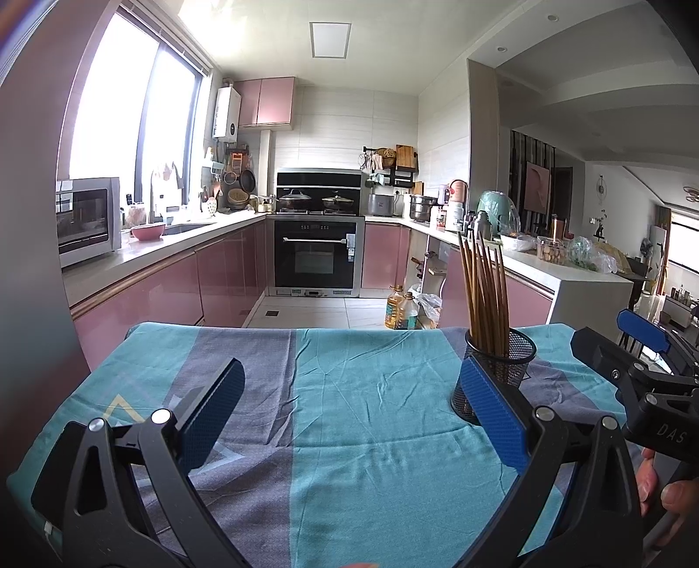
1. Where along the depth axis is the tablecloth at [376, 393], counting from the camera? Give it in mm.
318
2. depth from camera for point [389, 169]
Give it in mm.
2723
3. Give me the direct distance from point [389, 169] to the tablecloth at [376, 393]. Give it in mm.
2790
